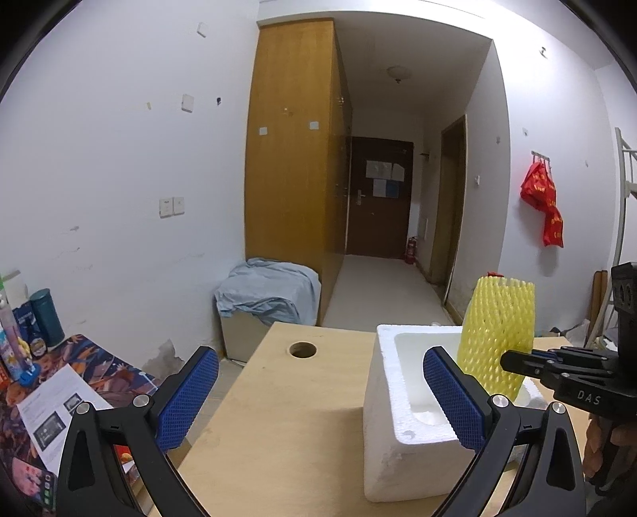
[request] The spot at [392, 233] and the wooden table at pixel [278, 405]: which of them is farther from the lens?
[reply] Probably the spot at [392, 233].
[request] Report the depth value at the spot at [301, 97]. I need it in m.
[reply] 1.349 m.
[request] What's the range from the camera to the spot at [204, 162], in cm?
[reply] Roughly 111.4 cm.
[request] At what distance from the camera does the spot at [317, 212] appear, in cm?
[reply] I'd say 161.0 cm.
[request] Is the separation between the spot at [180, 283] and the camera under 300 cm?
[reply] Yep.
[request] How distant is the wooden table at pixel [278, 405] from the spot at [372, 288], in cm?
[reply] Roughly 258.8 cm.
